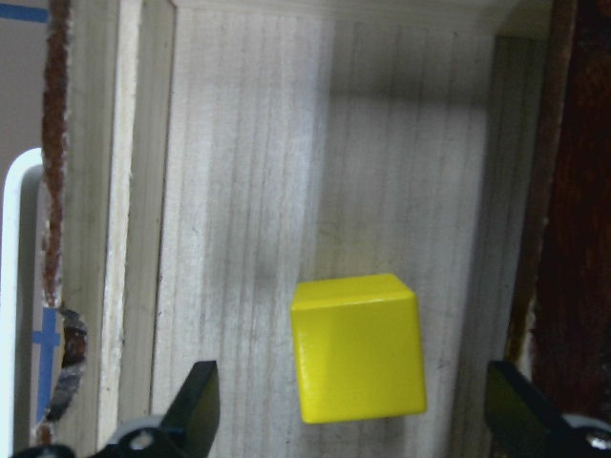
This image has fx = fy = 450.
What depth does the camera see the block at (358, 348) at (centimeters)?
17.1 cm
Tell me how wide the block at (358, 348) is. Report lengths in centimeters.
4.9 cm
